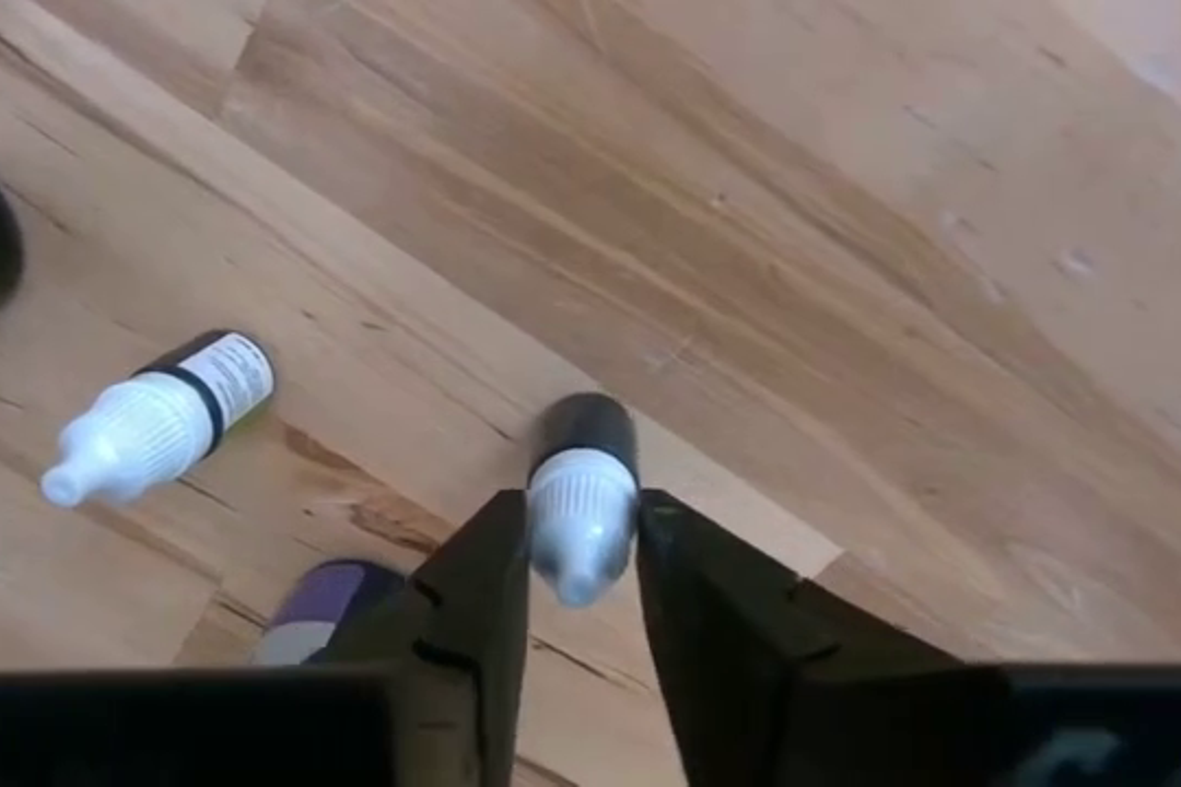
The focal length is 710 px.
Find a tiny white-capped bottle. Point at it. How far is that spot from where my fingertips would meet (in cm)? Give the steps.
Where the fingertips would meet: pixel (589, 516), depth ≈ 10.9 cm
Tiny white-capped bottle: pixel (156, 423), depth ≈ 10.9 cm
Forward = object depth − fingertip depth = 10.9 − 10.9 = 0.0 cm
Right of the fingertips ≈ -6.7 cm
Down from the fingertips ≈ -1.4 cm
Total distance = √(forward² + right² + down²) = √(0.0² + (-6.7)² + (-1.4)²) = 6.8 cm
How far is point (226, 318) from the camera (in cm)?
13.8
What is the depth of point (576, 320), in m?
0.13
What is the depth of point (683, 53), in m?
0.11
